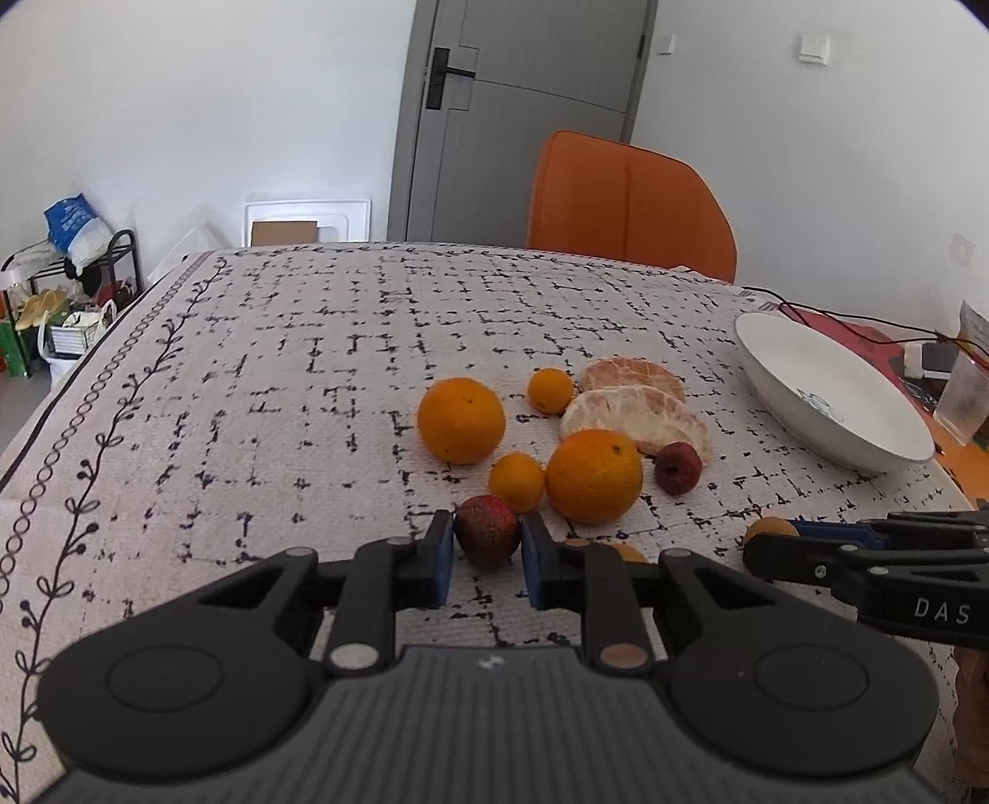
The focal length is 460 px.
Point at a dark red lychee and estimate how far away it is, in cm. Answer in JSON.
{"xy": [487, 537], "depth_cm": 14.7}
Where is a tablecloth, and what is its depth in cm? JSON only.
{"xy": [279, 384], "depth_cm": 22.6}
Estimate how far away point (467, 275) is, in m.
0.399
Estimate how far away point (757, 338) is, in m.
0.341
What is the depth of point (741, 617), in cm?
6.3
